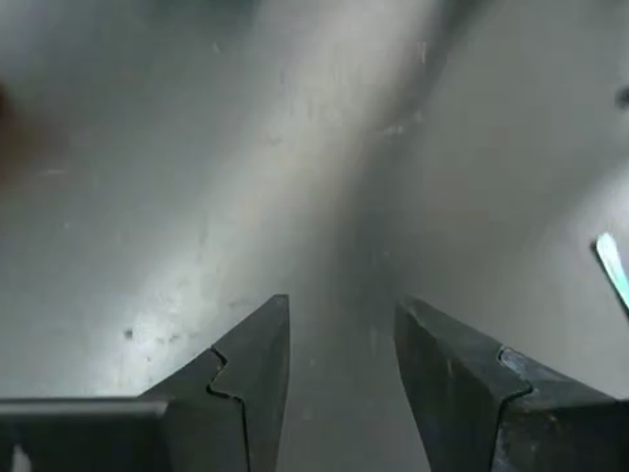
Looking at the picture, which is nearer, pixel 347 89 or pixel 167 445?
pixel 167 445

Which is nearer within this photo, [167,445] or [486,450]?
[167,445]

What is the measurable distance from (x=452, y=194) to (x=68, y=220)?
0.824 ft

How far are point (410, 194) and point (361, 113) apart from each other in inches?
2.83

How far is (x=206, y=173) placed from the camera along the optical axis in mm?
273

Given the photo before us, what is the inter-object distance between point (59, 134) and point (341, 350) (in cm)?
22.0

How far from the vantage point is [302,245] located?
268 mm

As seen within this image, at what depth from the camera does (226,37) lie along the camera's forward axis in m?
0.316

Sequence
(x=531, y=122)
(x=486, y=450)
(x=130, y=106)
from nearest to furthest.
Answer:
1. (x=486, y=450)
2. (x=130, y=106)
3. (x=531, y=122)

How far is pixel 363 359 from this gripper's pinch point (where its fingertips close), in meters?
0.150

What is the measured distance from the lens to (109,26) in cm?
29.9

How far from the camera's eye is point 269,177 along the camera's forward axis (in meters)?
0.281

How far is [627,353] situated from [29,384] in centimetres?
36.3

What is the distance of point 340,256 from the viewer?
10.64 inches

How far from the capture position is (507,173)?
1.060 feet

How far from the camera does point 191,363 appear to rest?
0.223 ft

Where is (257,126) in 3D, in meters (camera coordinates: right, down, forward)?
(-0.039, -0.076, 0.293)

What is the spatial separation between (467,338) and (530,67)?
370 mm

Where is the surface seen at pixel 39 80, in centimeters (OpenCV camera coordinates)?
(-18.0, -10.2, 27.3)

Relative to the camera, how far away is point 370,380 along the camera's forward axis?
245 mm

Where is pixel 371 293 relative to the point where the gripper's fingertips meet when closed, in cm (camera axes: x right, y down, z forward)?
(2.8, 1.5, 15.6)

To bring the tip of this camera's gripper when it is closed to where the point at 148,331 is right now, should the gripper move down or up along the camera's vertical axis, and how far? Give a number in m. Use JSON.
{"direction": "down", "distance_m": 0.032}

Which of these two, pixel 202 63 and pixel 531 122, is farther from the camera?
pixel 531 122

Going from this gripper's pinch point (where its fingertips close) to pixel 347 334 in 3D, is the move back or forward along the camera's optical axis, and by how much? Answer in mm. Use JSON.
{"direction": "forward", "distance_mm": 143}

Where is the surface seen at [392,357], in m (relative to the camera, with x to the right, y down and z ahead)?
(0.046, 0.072, 0.253)

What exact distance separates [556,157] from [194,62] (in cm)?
28.6

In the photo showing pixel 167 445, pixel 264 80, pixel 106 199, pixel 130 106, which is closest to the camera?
pixel 167 445
